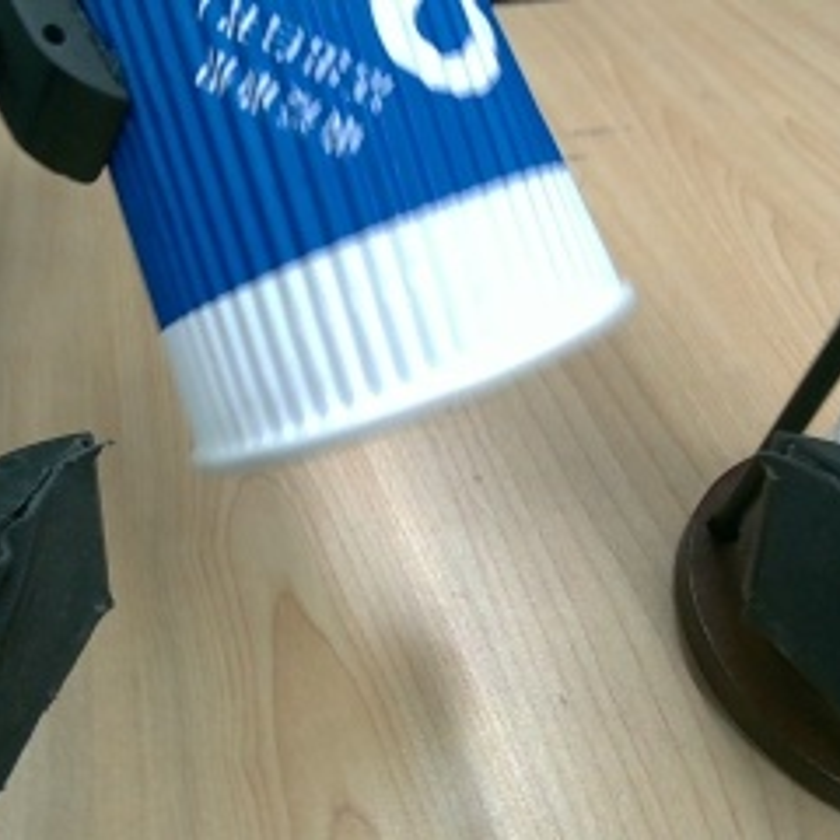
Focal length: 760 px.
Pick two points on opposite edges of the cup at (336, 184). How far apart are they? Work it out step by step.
True size: about 6.1 cm
Edge pixels: (133, 245), (545, 122)
Size in the image = sqrt((545 - 133)^2 + (245 - 122)^2) = 430 px
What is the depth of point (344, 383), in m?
0.098
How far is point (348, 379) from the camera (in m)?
0.098
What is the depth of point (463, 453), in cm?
23.8
